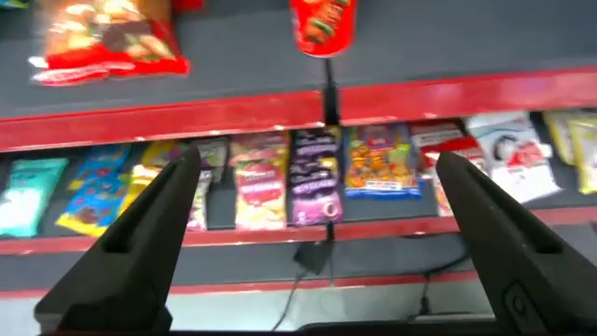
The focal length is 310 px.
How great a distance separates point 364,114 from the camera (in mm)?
320

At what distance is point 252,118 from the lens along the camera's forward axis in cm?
32.8

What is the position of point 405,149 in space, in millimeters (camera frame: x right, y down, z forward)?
(246, -57, 706)

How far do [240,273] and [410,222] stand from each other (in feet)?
1.924

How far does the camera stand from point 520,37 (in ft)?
1.052

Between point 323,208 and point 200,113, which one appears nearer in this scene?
point 200,113

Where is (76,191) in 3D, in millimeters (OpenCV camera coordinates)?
(-588, 45, 812)

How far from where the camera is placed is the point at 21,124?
0.354 meters

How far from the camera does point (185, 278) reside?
1.000 m

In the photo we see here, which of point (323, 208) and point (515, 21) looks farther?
point (323, 208)

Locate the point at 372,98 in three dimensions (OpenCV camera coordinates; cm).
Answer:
(7.5, -7.7, 31.1)

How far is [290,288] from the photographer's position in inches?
39.75

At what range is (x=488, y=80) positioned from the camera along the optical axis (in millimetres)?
297

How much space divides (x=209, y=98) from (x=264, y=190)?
0.391m

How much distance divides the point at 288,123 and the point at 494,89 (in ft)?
0.684

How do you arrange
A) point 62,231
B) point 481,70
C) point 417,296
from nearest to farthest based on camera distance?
point 481,70 < point 62,231 < point 417,296

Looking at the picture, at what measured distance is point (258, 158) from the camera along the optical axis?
0.729 m

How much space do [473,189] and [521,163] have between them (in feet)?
2.304

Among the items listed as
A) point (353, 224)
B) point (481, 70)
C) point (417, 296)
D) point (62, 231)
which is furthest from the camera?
point (417, 296)

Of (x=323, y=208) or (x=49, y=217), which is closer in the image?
(x=323, y=208)

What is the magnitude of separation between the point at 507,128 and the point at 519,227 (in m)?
0.733

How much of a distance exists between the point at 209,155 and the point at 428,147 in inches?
20.61

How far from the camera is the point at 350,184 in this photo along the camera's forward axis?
2.220ft
